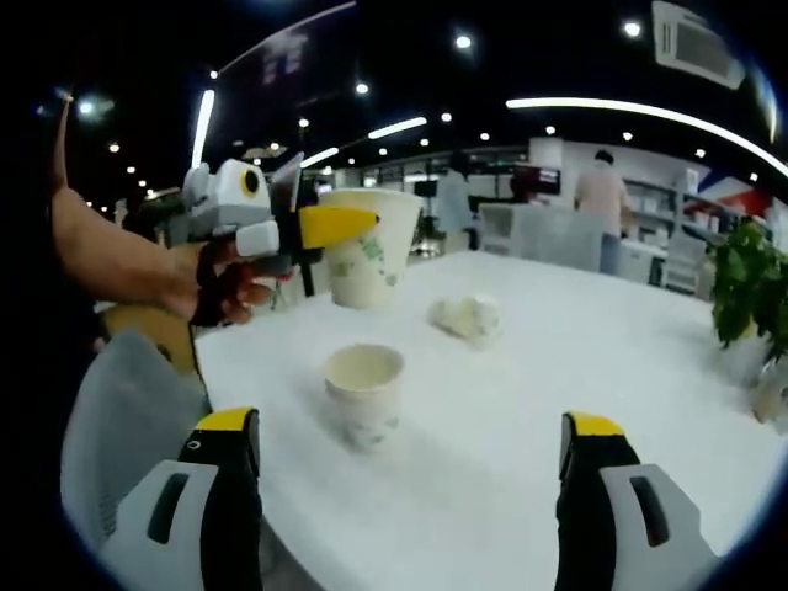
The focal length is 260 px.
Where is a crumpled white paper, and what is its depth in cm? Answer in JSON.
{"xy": [466, 315], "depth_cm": 43.2}
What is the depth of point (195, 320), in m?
0.19
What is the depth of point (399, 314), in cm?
57.3
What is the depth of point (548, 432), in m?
0.24
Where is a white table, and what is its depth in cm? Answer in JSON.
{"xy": [591, 369], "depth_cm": 32.9}
